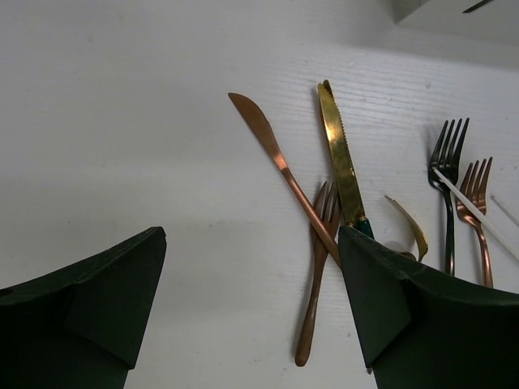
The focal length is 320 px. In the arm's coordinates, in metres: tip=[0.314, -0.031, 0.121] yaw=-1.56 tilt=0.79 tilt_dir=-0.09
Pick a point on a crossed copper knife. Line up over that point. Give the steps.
Crossed copper knife: pixel (276, 158)
Where the gripper would land: (242, 204)
Gap right in the picture ≈ 0.027 m
Gap up in the picture ≈ 0.038 m
Picture right, in the arm's axes = (cos(yaw), sin(yaw)) = (cos(-1.56), sin(-1.56)) = (0.011, -1.000)
Picture up, in the arm's axes = (-sin(yaw), cos(yaw)) = (1.000, 0.011)
Move = gap right × picture right + gap up × picture up = 0.027 × (0.011, -1.000) + 0.038 × (1.000, 0.011) = (0.038, -0.027) m
Target = tip + move = (0.314, -0.031) + (0.038, -0.027) = (0.352, -0.058) m
Length of the move = √(0.038² + (-0.027)²) = 0.047 m
Already lined up (within 0.02 m)? 0.047 ≥ 0.02, so no
